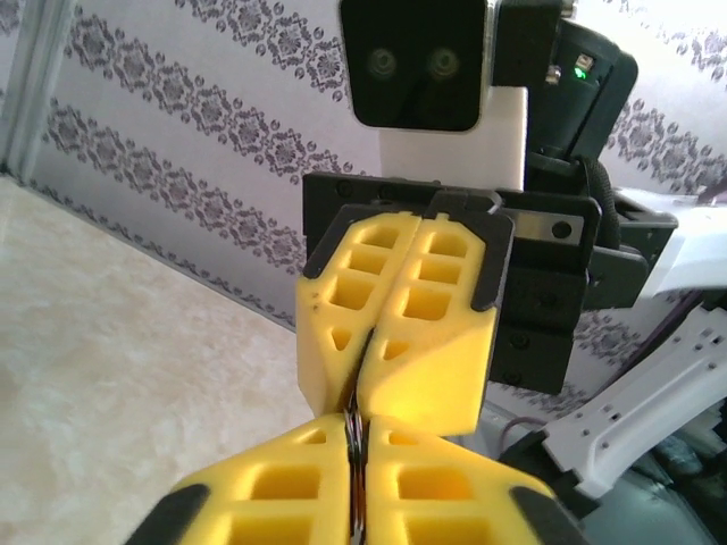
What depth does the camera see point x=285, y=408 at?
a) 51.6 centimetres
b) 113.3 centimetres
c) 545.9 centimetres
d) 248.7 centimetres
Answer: a)
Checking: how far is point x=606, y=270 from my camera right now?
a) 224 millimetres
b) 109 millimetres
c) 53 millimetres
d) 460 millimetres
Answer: a)
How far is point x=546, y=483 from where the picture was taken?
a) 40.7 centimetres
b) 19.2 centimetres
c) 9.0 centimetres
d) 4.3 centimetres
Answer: a)
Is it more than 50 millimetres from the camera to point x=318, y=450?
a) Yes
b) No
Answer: a)
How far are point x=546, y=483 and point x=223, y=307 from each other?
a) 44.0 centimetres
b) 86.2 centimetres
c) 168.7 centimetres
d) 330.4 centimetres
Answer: a)
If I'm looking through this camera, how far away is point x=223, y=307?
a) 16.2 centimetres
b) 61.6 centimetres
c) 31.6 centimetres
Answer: b)
